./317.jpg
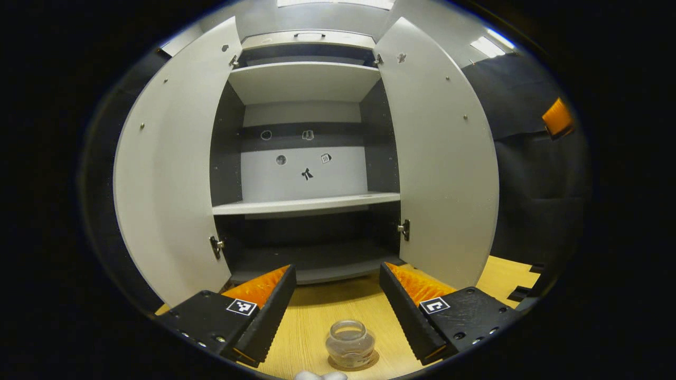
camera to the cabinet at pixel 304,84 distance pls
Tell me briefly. Its depth is about 45.6 cm.
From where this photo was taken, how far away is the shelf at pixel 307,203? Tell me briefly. Roughly 32.8 cm from the viewpoint.
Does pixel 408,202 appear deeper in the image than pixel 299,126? No
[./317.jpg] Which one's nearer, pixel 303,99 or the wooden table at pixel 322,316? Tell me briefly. Should be the wooden table at pixel 322,316.
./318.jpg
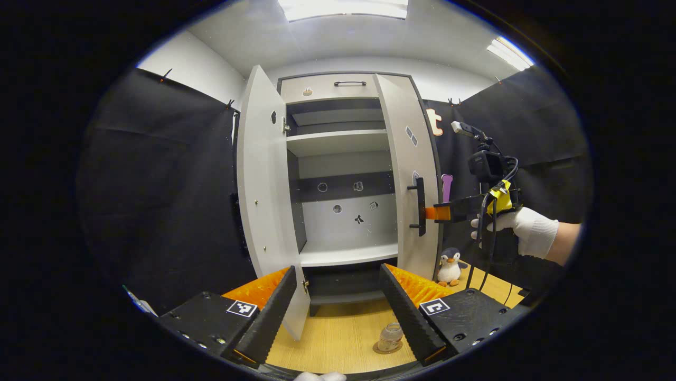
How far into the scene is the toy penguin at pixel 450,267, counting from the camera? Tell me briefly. About 55.1 cm.
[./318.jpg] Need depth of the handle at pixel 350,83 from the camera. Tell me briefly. About 49.4 cm from the camera.
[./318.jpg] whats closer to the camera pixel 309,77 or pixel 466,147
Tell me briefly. Going with pixel 309,77.
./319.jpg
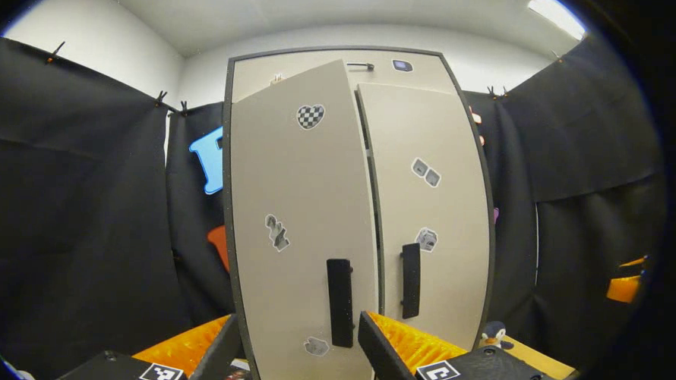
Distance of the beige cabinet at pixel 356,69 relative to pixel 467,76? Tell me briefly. It's about 153.5 cm.
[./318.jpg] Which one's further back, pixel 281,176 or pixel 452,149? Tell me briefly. Pixel 452,149 is further.
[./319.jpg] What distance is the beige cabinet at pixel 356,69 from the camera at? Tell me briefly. Depth: 48.0 cm.
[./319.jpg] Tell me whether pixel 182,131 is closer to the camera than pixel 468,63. Yes
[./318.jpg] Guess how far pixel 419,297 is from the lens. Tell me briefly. About 8.3 cm.
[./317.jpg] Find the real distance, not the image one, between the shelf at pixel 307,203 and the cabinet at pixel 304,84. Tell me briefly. The distance is about 45.9 cm.
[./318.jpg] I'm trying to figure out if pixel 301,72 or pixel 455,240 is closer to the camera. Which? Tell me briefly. Pixel 455,240 is nearer the lens.
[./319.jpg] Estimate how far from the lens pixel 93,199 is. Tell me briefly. The depth is 50.3 cm.
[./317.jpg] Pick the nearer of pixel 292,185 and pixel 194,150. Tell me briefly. pixel 194,150
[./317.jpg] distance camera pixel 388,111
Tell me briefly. Depth: 41.5 cm.
